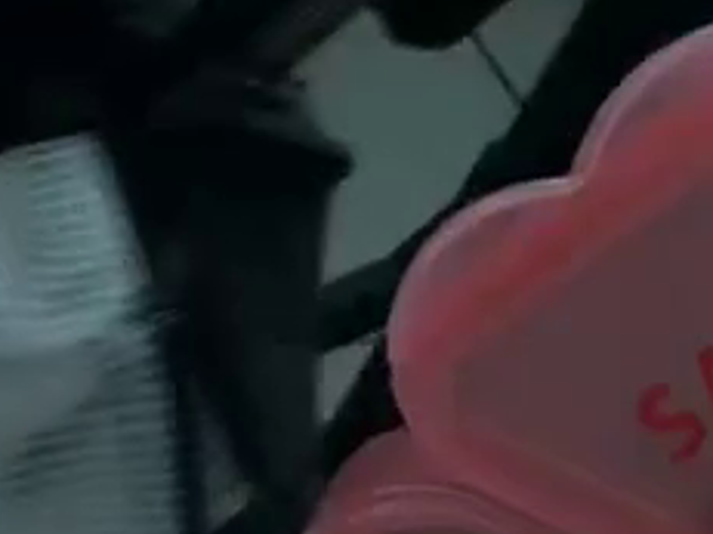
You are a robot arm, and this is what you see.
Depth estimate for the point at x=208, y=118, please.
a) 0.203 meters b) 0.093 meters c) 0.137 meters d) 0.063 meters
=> a) 0.203 meters
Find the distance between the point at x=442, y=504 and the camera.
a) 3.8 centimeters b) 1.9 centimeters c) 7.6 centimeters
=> c) 7.6 centimeters
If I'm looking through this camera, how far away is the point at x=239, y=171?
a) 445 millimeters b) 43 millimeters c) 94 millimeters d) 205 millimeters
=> d) 205 millimeters
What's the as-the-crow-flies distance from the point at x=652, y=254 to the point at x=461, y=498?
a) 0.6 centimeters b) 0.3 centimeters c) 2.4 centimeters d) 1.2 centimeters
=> c) 2.4 centimeters
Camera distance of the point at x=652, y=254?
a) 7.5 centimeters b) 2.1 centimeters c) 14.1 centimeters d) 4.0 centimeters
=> a) 7.5 centimeters
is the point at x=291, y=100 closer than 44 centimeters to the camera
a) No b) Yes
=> b) Yes
